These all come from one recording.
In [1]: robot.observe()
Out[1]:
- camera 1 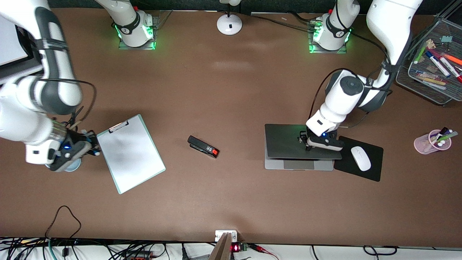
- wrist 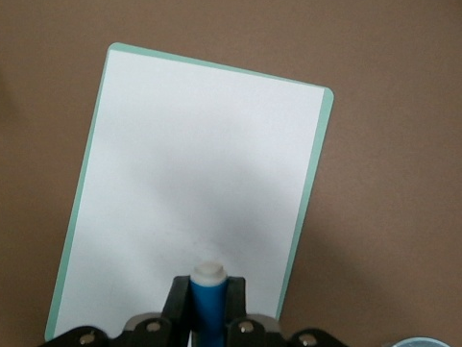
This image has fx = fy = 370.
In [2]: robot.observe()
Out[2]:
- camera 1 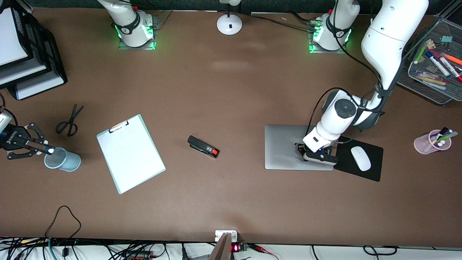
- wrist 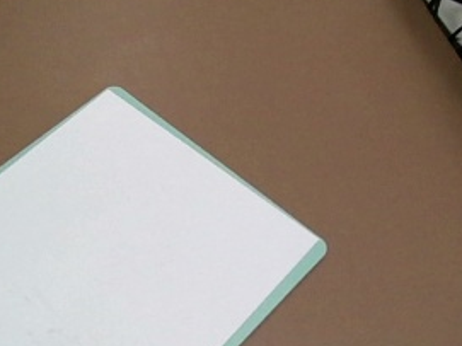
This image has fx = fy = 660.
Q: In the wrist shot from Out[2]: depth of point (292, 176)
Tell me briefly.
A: Maybe 0.489m.
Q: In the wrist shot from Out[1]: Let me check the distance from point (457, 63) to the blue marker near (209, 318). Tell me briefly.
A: Estimated: 0.316m.
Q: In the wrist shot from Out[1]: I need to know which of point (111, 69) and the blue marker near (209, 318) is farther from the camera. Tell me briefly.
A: That's point (111, 69).
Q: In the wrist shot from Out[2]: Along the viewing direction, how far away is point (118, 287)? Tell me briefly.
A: Roughly 0.433m from the viewpoint.
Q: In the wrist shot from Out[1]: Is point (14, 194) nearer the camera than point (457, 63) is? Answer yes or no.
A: no
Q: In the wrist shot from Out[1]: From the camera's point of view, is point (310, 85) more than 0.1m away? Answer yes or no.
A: yes
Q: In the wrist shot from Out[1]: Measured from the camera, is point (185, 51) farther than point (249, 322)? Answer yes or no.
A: yes
